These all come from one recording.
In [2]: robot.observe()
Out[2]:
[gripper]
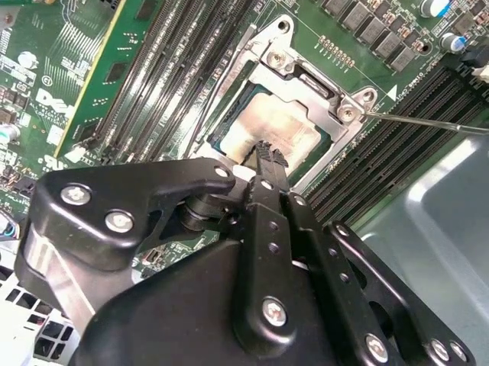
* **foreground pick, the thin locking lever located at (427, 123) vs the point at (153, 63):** the thin locking lever located at (427, 123)
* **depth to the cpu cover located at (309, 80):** 14.7 centimetres
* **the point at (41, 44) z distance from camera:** 14.2 centimetres
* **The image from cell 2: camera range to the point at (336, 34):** 14.0 centimetres
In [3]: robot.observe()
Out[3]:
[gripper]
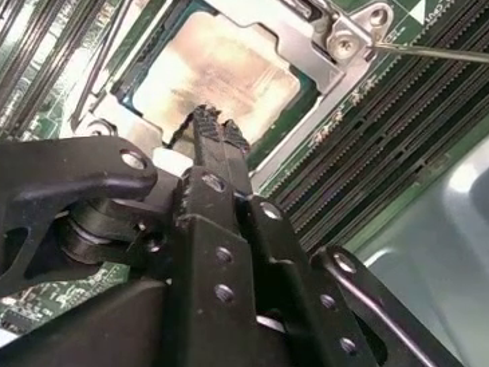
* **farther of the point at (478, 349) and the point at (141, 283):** the point at (478, 349)
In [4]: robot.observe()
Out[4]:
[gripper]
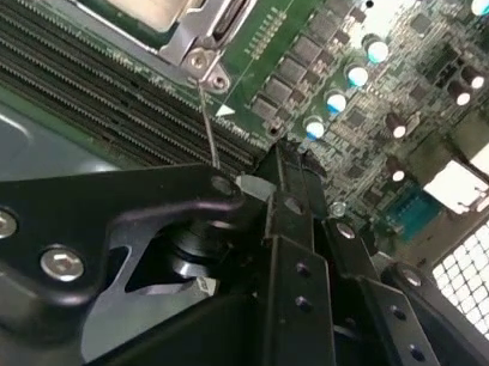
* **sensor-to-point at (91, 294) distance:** 6.9 centimetres
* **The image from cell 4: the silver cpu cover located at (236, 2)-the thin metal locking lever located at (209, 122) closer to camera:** the silver cpu cover
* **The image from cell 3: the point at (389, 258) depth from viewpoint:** 21.0 centimetres
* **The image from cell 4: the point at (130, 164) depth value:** 22.8 centimetres
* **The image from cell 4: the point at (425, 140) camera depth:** 21.2 centimetres
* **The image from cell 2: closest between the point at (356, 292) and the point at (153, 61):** the point at (356, 292)
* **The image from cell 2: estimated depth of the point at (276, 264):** 7.7 centimetres
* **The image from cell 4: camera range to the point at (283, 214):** 11.3 centimetres
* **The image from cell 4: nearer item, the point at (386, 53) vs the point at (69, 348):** the point at (69, 348)
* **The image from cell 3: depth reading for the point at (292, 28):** 16.3 centimetres
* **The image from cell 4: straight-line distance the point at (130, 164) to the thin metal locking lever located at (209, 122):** 4.5 centimetres
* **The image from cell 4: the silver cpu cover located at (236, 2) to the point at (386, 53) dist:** 6.1 centimetres
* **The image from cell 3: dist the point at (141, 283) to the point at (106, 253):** 2.9 centimetres
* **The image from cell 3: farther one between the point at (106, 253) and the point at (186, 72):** the point at (186, 72)
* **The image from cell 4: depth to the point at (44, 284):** 6.5 centimetres
